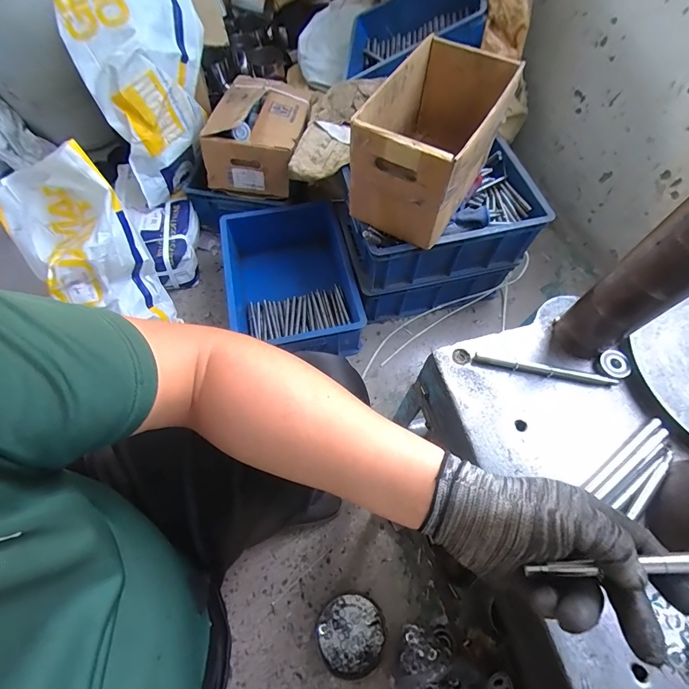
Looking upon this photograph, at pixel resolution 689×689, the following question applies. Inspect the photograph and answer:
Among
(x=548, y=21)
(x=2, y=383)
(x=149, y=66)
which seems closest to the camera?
(x=2, y=383)

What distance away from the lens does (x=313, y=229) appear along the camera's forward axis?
3.334ft

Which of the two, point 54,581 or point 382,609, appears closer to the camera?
point 54,581

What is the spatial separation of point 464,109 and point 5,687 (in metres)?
0.98

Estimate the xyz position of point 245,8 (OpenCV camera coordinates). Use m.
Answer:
(-0.365, -1.239, 1.363)

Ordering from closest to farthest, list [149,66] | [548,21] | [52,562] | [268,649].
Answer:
1. [52,562]
2. [268,649]
3. [149,66]
4. [548,21]

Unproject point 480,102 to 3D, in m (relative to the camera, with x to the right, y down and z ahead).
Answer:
(0.273, -0.486, 0.741)

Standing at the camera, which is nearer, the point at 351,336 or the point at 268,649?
the point at 268,649

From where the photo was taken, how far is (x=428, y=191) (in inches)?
24.23

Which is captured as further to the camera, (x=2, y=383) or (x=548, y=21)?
(x=548, y=21)

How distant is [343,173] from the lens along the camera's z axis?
2.738 ft

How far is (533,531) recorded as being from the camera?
23.8cm

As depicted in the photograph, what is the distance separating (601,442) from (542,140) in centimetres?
112.0

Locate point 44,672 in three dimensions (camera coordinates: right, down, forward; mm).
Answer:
(-179, 195, 220)

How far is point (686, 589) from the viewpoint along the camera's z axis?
9.57 inches

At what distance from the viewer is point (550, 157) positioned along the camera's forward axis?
116.0 cm

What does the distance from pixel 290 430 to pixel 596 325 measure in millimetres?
354

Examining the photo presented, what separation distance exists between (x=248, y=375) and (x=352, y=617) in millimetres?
626

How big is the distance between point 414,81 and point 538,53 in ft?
2.29

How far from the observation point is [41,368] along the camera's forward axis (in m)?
0.22

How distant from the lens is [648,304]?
361mm

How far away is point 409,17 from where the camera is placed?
1097 mm

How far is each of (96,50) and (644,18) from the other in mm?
1225
